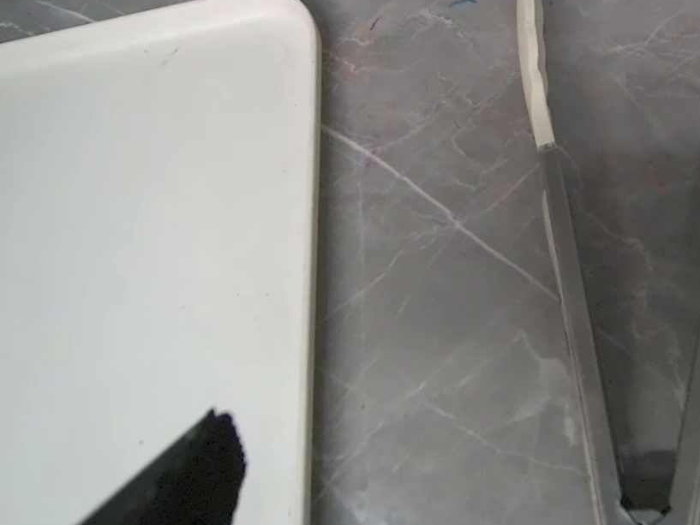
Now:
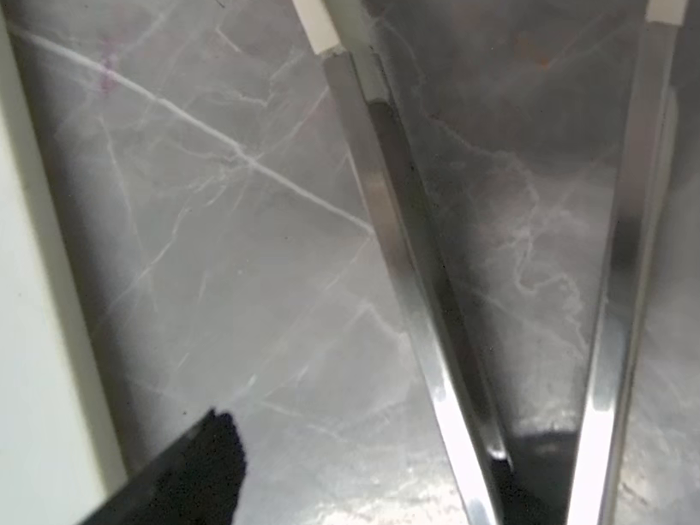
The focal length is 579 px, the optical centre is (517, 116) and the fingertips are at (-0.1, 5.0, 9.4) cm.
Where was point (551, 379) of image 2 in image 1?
[654, 407]
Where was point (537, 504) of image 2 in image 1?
[647, 483]
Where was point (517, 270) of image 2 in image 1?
[634, 320]
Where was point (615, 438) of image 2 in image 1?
out of view
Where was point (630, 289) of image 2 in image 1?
out of view
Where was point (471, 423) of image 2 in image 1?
[603, 423]
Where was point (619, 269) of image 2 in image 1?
out of view
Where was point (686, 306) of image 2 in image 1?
out of view
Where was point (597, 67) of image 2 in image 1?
[697, 192]
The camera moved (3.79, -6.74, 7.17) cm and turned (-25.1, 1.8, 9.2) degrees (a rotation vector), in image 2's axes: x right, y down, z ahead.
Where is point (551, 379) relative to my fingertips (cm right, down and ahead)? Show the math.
Same point in image 1: (654, 407)
Lens distortion: small
With the camera's turn undone = (654, 407) rotated by (25.1, -1.8, -9.2) degrees = (643, 111)
Parallax in y = 111 - 379 = -268 px
Pixels from centre = 111 - 116 = -5 px
Depth = (focal length * move down - pixels from centre * move ahead) / parallax = (579 * (-6.74) - (-5) * 7.17) / (-268) = (-3902.46 - (-35.85)) / (-268) = -3866.61 / (-268) = 14.4 cm
Right of the camera: about 0.8 cm
Down from the camera: about 6.2 cm
From the fingertips = (right, down, depth) - fingertips = (0.8, 6.2, 14.4) - (-0.1, 5.0, 9.4) = (0.9, 1.2, 5.0) cm
Between the fingers? no
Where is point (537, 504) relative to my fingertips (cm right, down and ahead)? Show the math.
Same point in image 1: (647, 483)
Lens distortion: small
With the camera's turn undone = (647, 483) rotated by (25.1, -1.8, -9.2) degrees = (641, 170)
Parallax in y = 170 - 504 = -334 px
Pixels from centre = 170 - 116 = 54 px
Depth = (focal length * move down - pixels from centre * move ahead) / parallax = (579 * (-6.74) - 54 * 7.17) / (-334) = (-3902.46 - 387.18) / (-334) = -4289.64 / (-334) = 12.8 cm
Right of the camera: about 0.4 cm
Down from the camera: about 8.1 cm
From the fingertips = (right, down, depth) - fingertips = (0.4, 8.1, 12.8) - (-0.1, 5.0, 9.4) = (0.5, 3.1, 3.4) cm
Between the fingers? no
